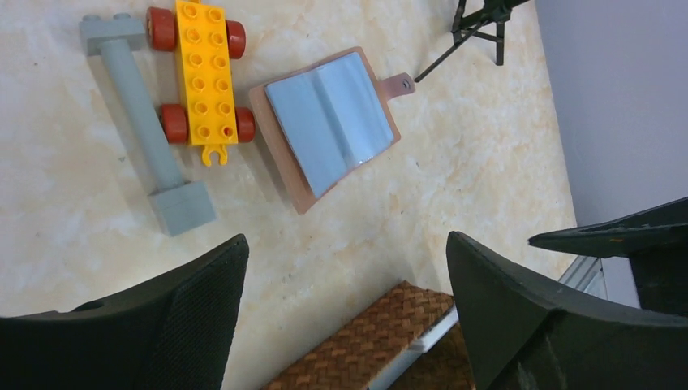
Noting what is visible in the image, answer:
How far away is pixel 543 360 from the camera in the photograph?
7.5cm

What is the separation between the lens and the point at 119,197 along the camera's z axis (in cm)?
23.2

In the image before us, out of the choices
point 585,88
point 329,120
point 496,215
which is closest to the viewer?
point 329,120

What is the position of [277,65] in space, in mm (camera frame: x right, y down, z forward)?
(-62, -112, 302)

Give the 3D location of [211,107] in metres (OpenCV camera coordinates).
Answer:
(-0.095, -0.060, 0.241)

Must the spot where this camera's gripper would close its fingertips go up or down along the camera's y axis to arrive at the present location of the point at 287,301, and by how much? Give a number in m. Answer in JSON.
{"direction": "down", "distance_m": 0.073}

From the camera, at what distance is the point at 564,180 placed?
0.634m

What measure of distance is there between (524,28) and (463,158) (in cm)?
27.6

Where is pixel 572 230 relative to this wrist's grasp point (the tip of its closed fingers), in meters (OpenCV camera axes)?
(0.137, 0.002, 0.065)

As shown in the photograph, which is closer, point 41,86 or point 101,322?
point 101,322

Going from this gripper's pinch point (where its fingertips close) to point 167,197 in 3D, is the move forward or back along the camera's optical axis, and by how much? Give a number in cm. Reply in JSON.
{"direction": "forward", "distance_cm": 7.1}

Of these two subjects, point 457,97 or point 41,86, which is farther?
point 457,97

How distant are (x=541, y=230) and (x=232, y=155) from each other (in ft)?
1.705

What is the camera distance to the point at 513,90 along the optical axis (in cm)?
53.3

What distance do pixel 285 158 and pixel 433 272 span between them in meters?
0.240

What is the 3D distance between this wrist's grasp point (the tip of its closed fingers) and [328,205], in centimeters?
18.2

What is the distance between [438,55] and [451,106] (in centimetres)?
6.3

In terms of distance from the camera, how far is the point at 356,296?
34.9cm

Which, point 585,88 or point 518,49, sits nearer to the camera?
point 518,49

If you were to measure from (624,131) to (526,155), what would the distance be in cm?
20.5

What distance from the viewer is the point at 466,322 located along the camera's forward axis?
12.2 centimetres

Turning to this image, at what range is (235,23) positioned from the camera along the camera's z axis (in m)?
0.256

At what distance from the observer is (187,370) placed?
3.53 inches

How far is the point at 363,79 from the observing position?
0.344m

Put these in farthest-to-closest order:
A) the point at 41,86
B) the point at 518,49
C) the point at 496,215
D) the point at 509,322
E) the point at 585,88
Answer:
the point at 585,88, the point at 518,49, the point at 496,215, the point at 41,86, the point at 509,322

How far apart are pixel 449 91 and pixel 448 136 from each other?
58 millimetres

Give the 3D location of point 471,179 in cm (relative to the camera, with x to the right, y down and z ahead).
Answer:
(16.2, -2.0, 46.5)
